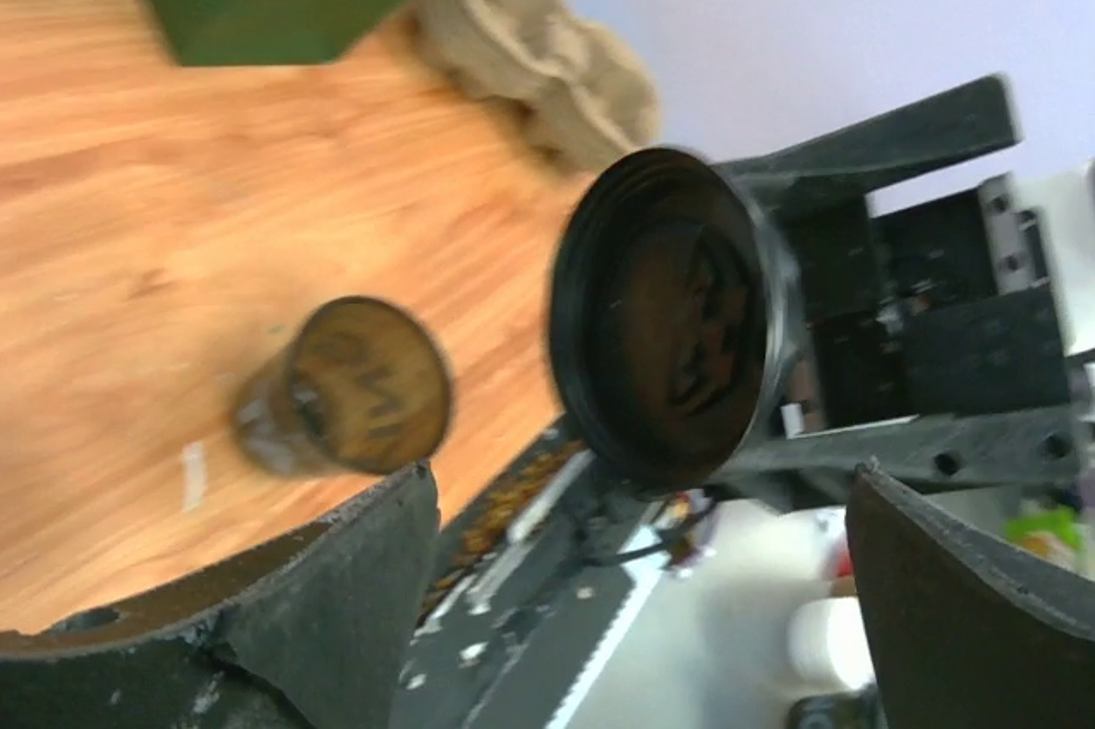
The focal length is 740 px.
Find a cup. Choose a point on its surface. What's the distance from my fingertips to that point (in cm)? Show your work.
Where the fingertips would meet: pixel (641, 480), depth ≈ 14.9 cm
Cup: pixel (344, 403), depth ≈ 41.8 cm
Ahead = object depth - fingertip depth = 41.8 - 14.9 = 26.9 cm
Right of the fingertips ≈ -17.0 cm
Down from the fingertips ≈ -1.1 cm
Straight-line distance = sqrt(ahead^2 + right^2 + down^2) = sqrt(26.9^2 + (-17.0)^2 + (-1.1)^2) = 31.8 cm
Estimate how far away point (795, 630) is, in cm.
77.1
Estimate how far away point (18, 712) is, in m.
0.049
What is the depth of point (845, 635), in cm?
75.3
